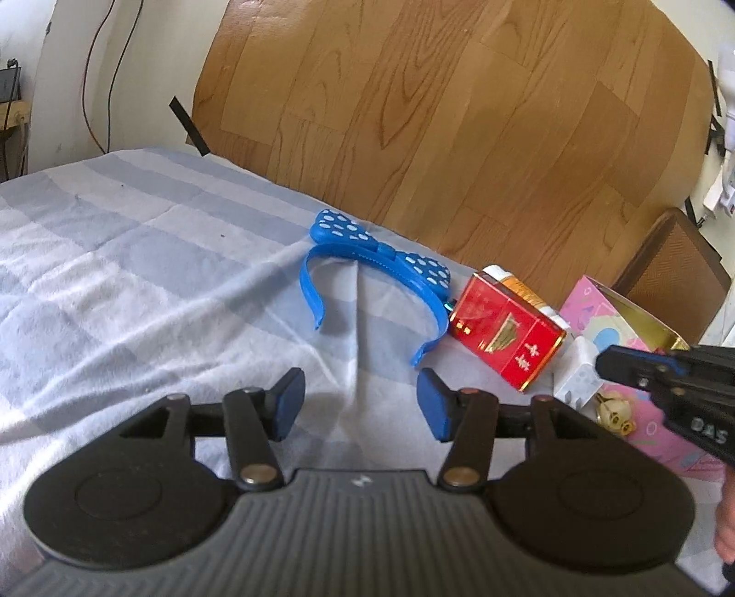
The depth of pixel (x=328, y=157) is 406 millimetres.
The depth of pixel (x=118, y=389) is 117 millimetres.
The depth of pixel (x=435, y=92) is 344 millimetres.
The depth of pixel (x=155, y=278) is 189 millimetres.
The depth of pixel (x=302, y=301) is 232 millimetres.
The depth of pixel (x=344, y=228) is 322 millimetres.
